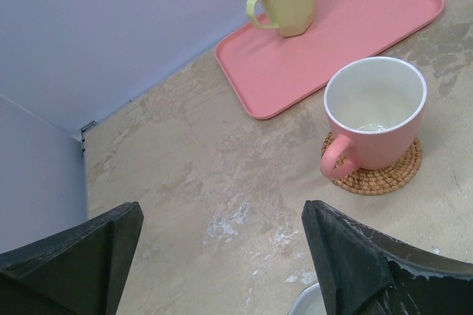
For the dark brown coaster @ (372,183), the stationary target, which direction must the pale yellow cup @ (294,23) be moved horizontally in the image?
Right

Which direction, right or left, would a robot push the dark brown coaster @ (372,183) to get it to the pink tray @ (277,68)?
Left

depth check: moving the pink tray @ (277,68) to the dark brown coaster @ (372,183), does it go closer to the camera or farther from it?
Closer

